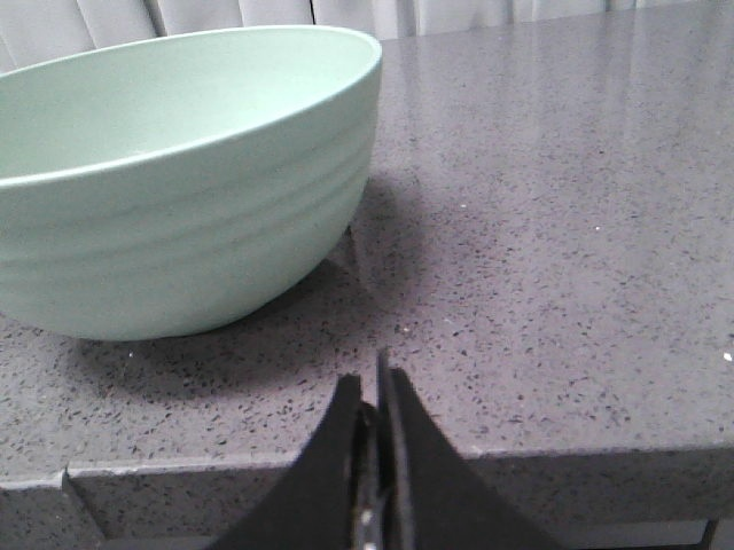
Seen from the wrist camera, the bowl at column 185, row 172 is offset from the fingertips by 5.2 cm to the left.
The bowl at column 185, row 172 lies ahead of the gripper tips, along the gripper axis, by 5.4 cm.
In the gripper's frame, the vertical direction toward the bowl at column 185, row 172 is up.
